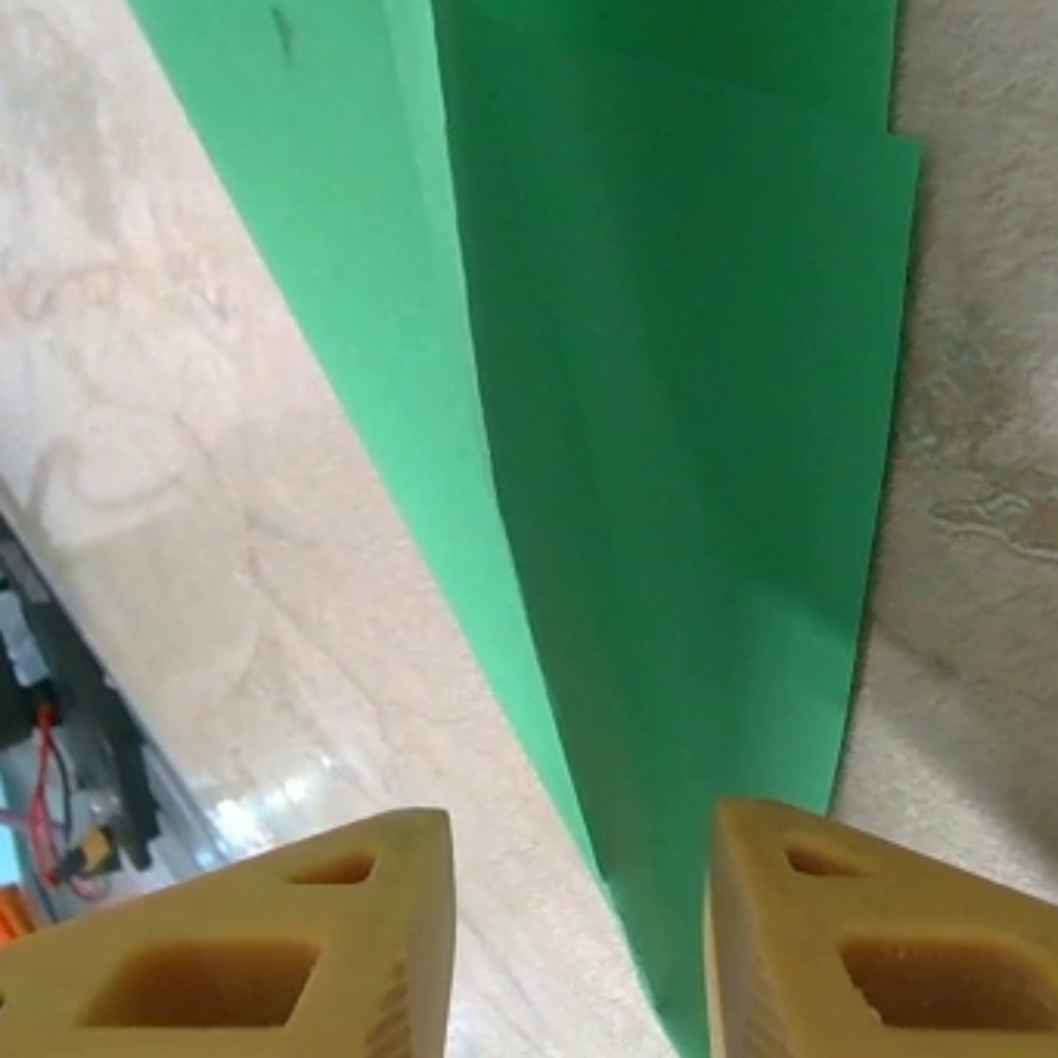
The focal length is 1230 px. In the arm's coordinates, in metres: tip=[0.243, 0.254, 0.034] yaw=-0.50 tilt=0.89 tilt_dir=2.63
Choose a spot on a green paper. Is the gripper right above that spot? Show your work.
Green paper: pixel (525, 38)
Going straight down, the gripper lands at: (808, 722)
Error right in the picture ≈ -0.034 m
Error up in the picture ≈ 0.056 m
Picture right, in the arm's axes = (cos(yaw), sin(yaw)) = (cos(-0.50), sin(-0.50)) = (0.878, -0.479)
Picture up, in the arm's axes = (-sin(yaw), cos(yaw)) = (0.479, 0.878)
Move = error right · picture right + error up · picture up = -0.034 · (0.878, -0.479) + 0.056 · (0.479, 0.878) = (-0.003, 0.065) m
Target = tip + move = (0.243, 0.254) + (-0.003, 0.065) = (0.240, 0.319) m
Distance to move = √((-0.003)² + 0.065²) = 0.065 m
Lined up (within 0.02 m)? 0.065 ≥ 0.02, so no
